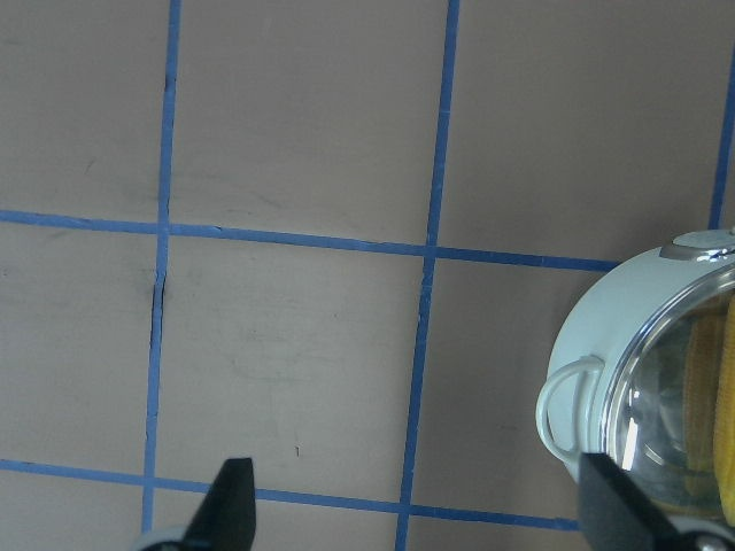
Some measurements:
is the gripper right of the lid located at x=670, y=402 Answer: no
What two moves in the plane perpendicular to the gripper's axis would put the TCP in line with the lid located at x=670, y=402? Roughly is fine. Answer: right by 23 centimeters and down by 7 centimeters
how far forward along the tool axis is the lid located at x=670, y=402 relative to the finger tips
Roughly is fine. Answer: 27 centimeters
